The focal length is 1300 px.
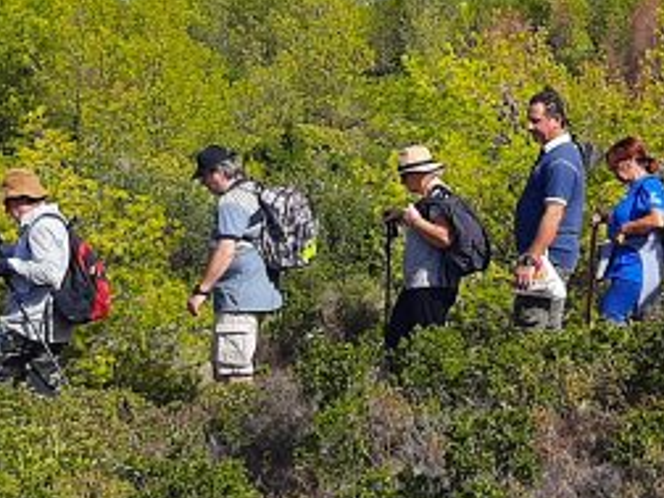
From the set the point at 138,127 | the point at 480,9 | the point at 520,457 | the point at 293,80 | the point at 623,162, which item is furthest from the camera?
the point at 480,9

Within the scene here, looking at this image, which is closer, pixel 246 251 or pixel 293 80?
pixel 246 251

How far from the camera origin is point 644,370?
238 inches

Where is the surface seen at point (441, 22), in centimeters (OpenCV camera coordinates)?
(261, -536, 3037)

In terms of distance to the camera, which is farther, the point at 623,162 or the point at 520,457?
the point at 623,162

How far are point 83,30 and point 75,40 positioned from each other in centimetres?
22

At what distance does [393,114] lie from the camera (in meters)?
18.1

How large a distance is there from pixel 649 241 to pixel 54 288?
3.10 meters

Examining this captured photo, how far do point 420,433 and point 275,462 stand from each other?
0.88m

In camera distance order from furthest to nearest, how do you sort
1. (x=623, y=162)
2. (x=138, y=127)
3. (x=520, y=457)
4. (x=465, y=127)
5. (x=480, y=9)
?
(x=480, y=9), (x=138, y=127), (x=465, y=127), (x=623, y=162), (x=520, y=457)

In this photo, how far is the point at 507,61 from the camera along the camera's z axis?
1033 cm

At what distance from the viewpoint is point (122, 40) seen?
1587cm

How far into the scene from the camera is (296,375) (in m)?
7.14

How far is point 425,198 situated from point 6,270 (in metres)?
2.20

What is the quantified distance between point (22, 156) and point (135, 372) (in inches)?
57.0

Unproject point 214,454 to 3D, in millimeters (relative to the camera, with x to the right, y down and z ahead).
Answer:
(-533, 957, 6412)

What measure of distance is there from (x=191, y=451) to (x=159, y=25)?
13.7 m

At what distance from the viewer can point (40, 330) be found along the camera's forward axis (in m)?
7.16

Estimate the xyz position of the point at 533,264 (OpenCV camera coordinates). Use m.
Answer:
(0.97, 0.07, 6.22)

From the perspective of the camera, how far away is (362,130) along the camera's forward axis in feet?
66.4

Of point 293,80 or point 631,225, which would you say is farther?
point 293,80

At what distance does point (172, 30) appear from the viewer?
1875 centimetres

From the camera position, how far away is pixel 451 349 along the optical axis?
608 cm
